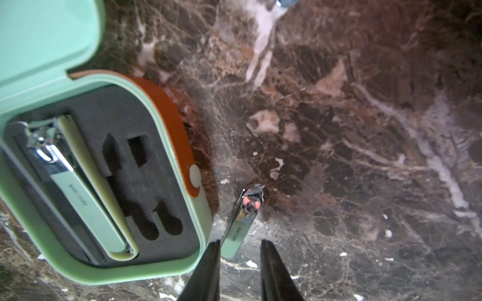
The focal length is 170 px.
If the picture were mirrored horizontally, on which side of the large nail clipper at <86, 206> would the small nail clipper at <242, 221> show up, right or left? left
If a laser pointer held at the small nail clipper at <242, 221> put its dot on the large nail clipper at <86, 206>, in which direction across the image was it shining, left or right? left
